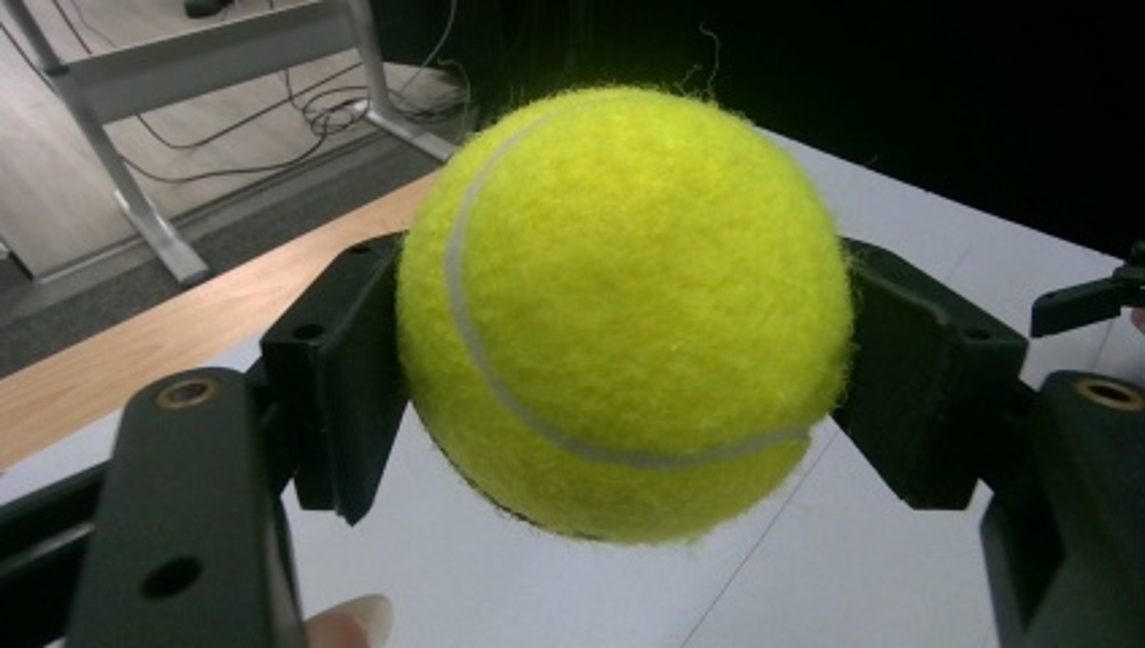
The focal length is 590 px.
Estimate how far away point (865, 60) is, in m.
0.876
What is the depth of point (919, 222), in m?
0.461
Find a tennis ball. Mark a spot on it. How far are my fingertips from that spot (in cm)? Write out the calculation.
Where the fingertips would meet: at (597, 298), depth ≈ 10.8 cm
Tennis ball: at (625, 292), depth ≈ 7.6 cm
Forward = object depth - fingertip depth = 7.6 - 10.8 = -3.2 cm
Right of the fingertips ≈ 0.2 cm
Down from the fingertips ≈ 0.1 cm
Distance = √(forward² + right² + down²) = √((-3.2)² + 0.2² + 0.1²) = 3.2 cm
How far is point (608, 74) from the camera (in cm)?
151.0
